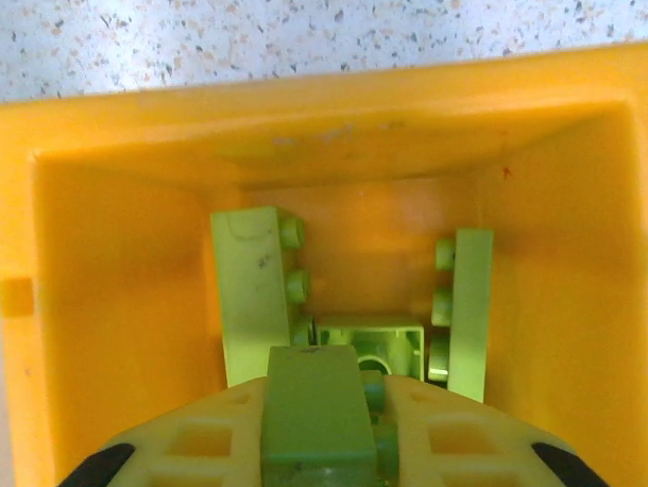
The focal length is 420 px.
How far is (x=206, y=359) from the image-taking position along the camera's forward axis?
0.456 ft

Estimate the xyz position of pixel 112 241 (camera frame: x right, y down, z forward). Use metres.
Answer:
(-0.047, 0.000, 0.092)

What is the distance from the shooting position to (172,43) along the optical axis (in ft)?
0.493

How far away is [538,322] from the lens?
4.03 inches

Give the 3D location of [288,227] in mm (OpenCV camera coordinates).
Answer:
(-10, -5, 119)

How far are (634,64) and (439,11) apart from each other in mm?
94

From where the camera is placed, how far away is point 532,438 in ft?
0.208

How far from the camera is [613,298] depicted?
0.074 m

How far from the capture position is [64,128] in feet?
0.235

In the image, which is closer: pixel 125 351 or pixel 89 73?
pixel 125 351

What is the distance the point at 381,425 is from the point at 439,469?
1.3 cm

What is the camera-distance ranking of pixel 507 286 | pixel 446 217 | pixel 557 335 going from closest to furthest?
pixel 557 335 < pixel 507 286 < pixel 446 217

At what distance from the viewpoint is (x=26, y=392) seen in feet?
0.241

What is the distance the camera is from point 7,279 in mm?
73

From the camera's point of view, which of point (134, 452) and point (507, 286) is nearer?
point (134, 452)

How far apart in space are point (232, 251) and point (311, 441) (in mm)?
64

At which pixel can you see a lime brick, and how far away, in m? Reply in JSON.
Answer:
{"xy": [313, 404], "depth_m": 0.072}

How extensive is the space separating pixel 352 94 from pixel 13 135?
0.060 metres
